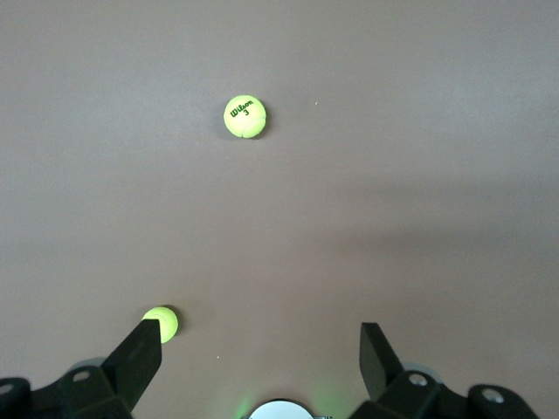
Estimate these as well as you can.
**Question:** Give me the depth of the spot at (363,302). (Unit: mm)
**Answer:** 660

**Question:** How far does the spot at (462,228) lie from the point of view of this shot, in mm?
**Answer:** 625

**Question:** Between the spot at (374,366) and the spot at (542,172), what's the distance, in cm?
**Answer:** 65.4

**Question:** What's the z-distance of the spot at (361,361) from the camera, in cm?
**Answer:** 16.6

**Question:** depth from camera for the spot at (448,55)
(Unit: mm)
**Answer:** 567

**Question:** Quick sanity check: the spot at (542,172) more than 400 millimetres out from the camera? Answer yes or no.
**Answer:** yes

